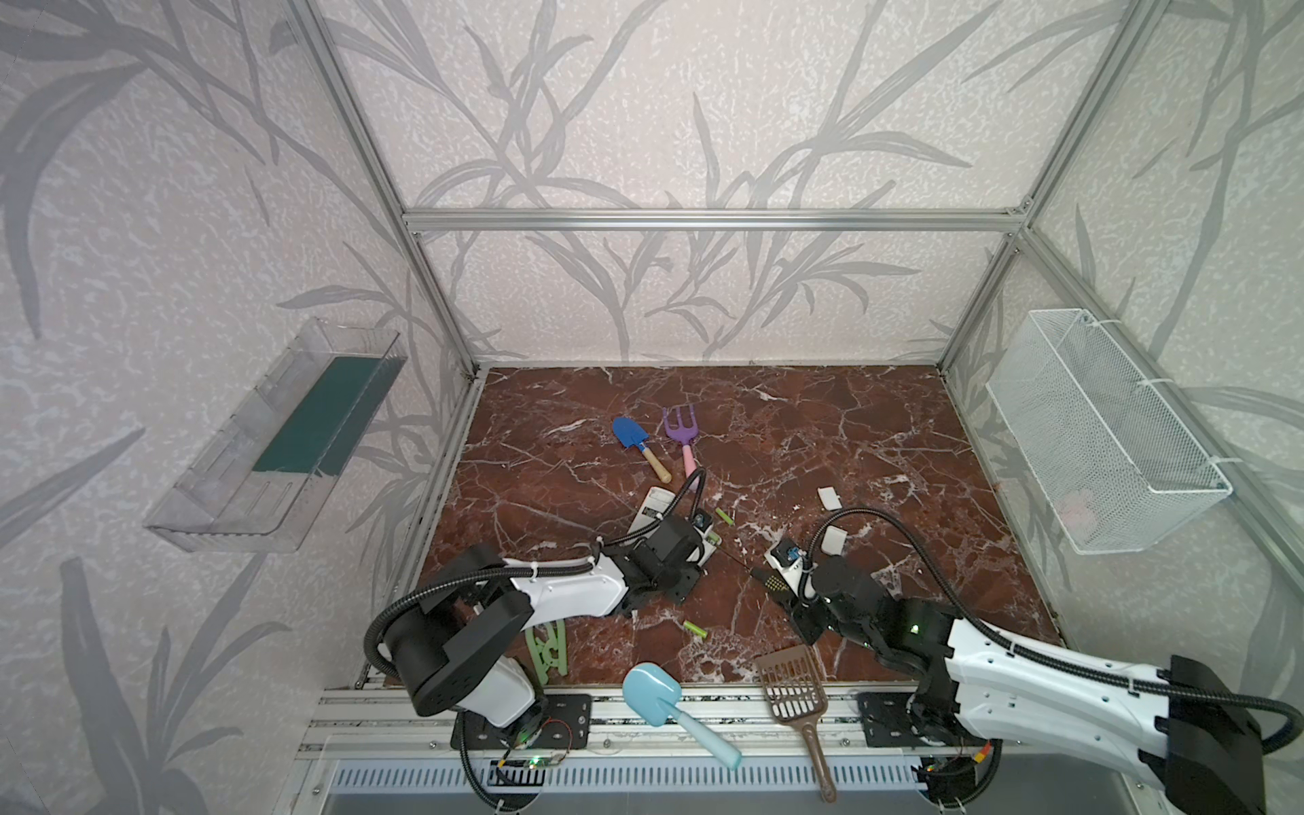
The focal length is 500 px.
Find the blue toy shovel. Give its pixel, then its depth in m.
(629, 432), 1.126 m
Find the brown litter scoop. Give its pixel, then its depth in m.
(793, 679), 0.797 m
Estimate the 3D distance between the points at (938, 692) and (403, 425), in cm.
103.8
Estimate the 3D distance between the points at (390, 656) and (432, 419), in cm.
77.6
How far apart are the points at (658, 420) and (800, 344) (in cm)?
41.4
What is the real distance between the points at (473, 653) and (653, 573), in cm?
29.7
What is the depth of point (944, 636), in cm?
56.7
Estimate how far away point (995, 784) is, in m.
0.702
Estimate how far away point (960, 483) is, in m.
1.035
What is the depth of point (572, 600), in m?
0.555
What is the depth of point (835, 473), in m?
1.053
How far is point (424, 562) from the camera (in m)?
0.929
